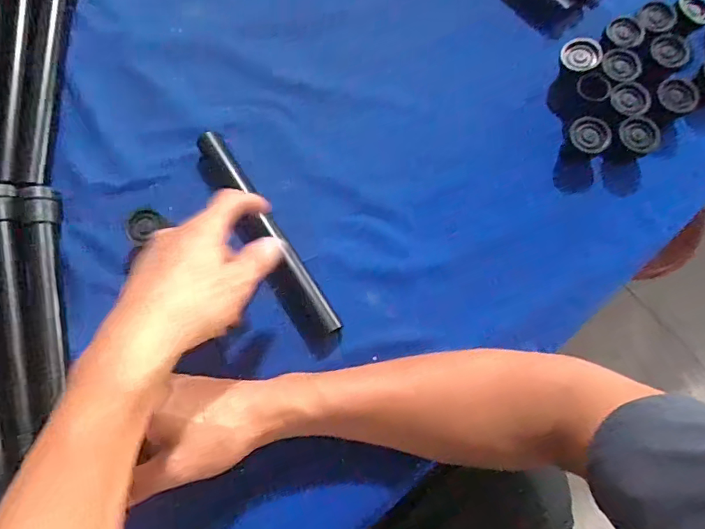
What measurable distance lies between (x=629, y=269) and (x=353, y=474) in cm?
30.3

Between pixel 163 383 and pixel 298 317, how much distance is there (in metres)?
0.16

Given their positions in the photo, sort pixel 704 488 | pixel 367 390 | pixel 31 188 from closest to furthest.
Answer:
pixel 704 488, pixel 367 390, pixel 31 188

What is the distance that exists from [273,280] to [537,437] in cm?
24.4

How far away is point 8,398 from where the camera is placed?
0.38 m

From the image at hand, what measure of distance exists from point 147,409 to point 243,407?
3.29 inches

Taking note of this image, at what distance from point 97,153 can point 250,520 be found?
1.195 ft

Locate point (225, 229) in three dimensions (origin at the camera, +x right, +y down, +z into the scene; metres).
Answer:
(-0.086, -0.023, 0.329)

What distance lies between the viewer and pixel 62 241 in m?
0.44

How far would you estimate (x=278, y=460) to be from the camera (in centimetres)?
43.4

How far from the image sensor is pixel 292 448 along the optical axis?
435 mm

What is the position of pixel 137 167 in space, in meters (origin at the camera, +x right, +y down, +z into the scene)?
(-0.203, -0.092, 0.458)

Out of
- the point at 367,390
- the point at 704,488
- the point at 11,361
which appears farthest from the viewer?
the point at 11,361

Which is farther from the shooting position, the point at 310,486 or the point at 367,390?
the point at 310,486

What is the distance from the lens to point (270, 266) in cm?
36.1

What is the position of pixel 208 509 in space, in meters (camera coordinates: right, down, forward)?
(-0.124, 0.211, 0.417)

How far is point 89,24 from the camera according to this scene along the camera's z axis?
1.641ft

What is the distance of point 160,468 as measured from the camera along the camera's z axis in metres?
0.33

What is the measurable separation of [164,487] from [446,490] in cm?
27.3

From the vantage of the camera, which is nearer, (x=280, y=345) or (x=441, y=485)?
(x=280, y=345)

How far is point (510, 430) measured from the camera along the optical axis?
0.34 meters

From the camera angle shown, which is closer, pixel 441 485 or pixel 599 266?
pixel 599 266

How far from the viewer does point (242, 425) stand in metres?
0.34
